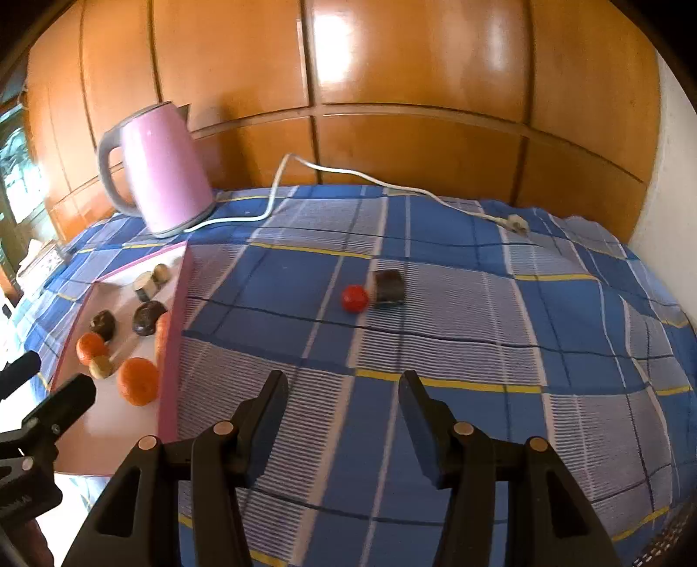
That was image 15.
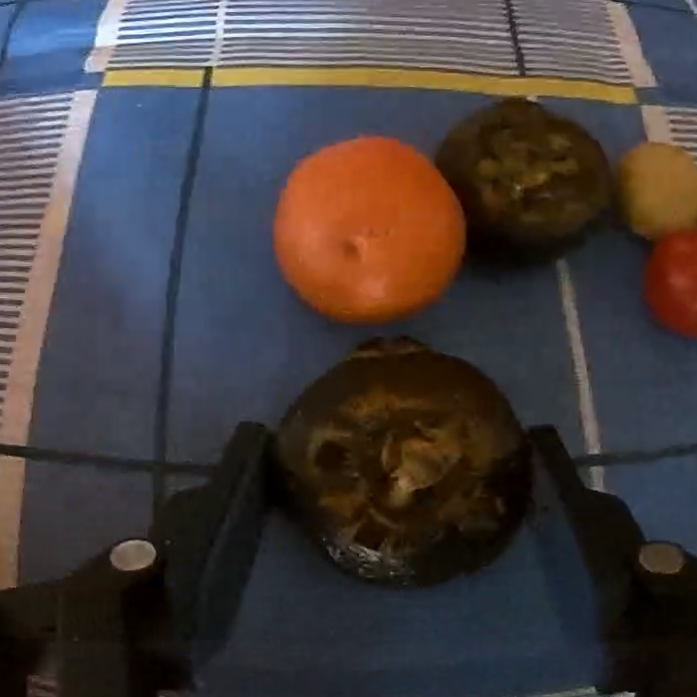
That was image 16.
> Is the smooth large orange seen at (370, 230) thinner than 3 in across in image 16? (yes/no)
Yes
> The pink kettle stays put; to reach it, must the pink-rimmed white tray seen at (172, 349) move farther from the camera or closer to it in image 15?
Farther
